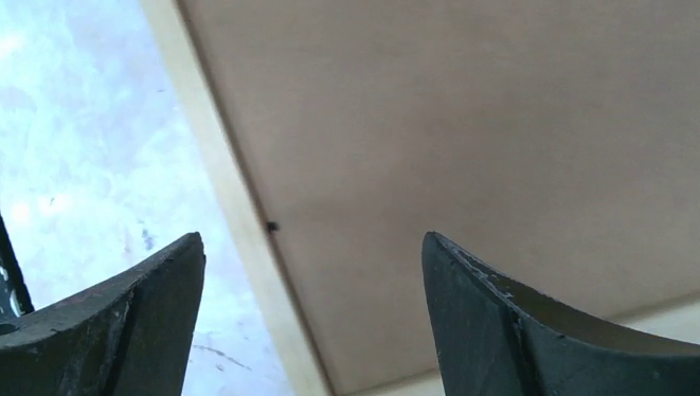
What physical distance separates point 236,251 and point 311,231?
40 mm

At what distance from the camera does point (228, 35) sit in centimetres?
20.4

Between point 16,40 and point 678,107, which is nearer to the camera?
point 678,107

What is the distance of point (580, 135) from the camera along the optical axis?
194 mm

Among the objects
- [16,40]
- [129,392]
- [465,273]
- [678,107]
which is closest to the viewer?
[129,392]

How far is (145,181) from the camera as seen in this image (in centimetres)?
22.2

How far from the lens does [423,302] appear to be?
8.46 inches

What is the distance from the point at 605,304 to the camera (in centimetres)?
20.5

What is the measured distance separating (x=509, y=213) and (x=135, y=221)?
0.179 metres

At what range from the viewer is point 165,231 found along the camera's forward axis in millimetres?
224

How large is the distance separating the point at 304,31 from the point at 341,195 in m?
0.075

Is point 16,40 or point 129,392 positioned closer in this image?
point 129,392

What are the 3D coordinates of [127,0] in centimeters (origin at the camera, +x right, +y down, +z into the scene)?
(-10.7, -9.5, 20.9)

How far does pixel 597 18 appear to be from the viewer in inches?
7.36

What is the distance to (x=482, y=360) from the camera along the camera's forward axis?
0.314ft

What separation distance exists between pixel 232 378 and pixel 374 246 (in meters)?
0.102

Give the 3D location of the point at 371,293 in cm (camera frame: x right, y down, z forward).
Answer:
(1.0, 4.4, 21.6)

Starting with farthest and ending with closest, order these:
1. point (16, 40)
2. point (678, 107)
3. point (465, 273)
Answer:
point (16, 40) > point (678, 107) > point (465, 273)

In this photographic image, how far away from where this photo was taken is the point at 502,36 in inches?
7.53

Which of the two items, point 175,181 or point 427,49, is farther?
point 175,181

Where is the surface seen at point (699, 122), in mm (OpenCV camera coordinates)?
(141, -31, 189)

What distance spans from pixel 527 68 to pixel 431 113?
43 millimetres

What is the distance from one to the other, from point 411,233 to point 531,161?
0.059 metres
